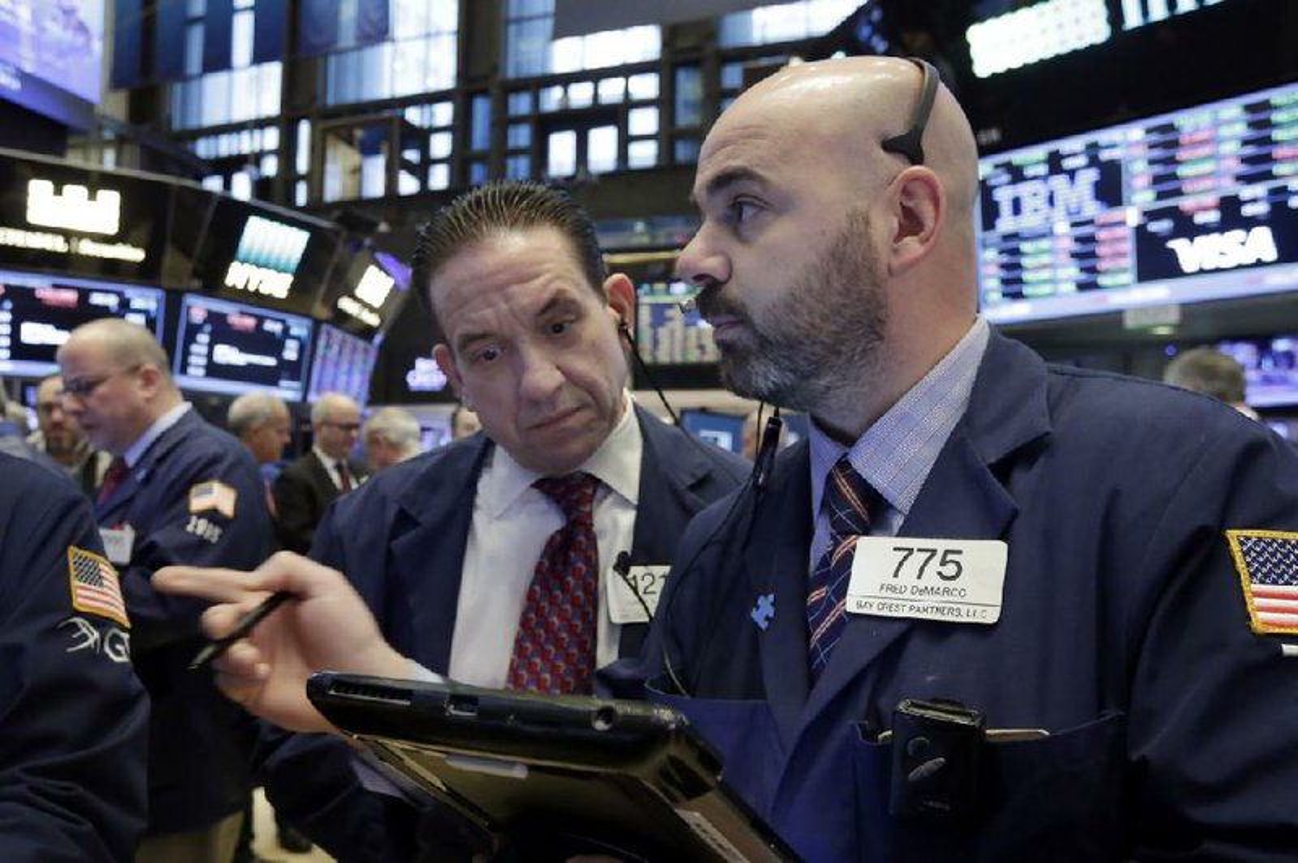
<question>The name badge at x=928, y=579 — depth?</question>
<answer>40.4 in</answer>
<question>Could you work out the distance between the name badge at x=928, y=579 and the stylus pen at x=239, y=630?</question>
<answer>17.0 in</answer>
<question>Between the point at x=596, y=575 and the point at x=65, y=709, what's the distance?</question>
<answer>15.5 in</answer>
<question>What is the distance between the camera and the stylus pen?</question>
<answer>42.3 in</answer>
<question>Do you think the point at x=825, y=211 or the point at x=596, y=575 is closer to the camera?</question>
<answer>the point at x=825, y=211</answer>
